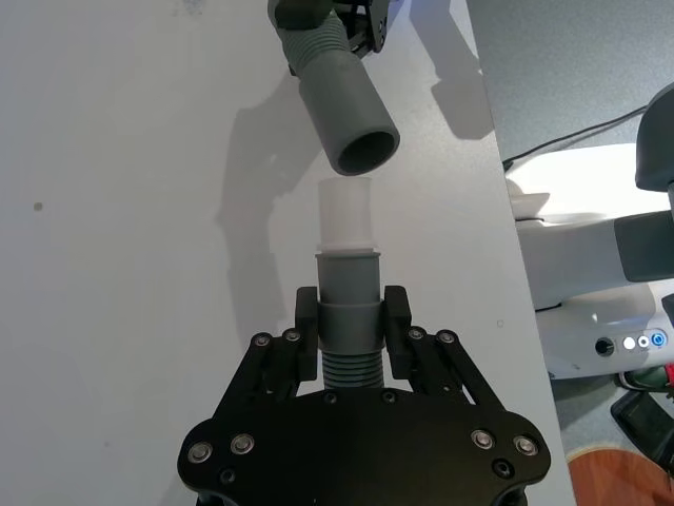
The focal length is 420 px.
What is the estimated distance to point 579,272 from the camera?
0.65m

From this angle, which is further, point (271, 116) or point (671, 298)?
point (671, 298)

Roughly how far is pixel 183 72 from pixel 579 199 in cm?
74.9

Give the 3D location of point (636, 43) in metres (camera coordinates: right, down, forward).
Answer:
(0.839, -0.586, 1.146)

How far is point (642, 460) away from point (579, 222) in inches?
25.49

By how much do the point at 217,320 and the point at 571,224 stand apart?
63.8 cm

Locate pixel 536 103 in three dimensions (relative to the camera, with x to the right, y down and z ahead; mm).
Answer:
(528, -395, 1084)

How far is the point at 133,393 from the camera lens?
24.7 centimetres

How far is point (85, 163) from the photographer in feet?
0.85

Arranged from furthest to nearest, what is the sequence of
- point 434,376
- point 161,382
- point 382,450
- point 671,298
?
point 671,298
point 161,382
point 434,376
point 382,450

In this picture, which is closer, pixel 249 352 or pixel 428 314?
pixel 249 352

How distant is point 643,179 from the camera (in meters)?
0.43

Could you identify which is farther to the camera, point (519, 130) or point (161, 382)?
point (519, 130)

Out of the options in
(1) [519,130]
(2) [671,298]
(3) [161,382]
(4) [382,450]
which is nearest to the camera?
(4) [382,450]

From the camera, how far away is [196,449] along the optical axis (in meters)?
0.10

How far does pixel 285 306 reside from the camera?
265mm

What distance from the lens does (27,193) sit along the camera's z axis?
253 mm

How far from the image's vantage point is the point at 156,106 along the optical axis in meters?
0.27

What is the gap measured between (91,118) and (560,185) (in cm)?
78.3

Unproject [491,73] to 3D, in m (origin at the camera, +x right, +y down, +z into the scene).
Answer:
(0.408, -0.476, 1.084)

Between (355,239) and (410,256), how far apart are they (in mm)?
118

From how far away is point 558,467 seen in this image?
0.869 feet
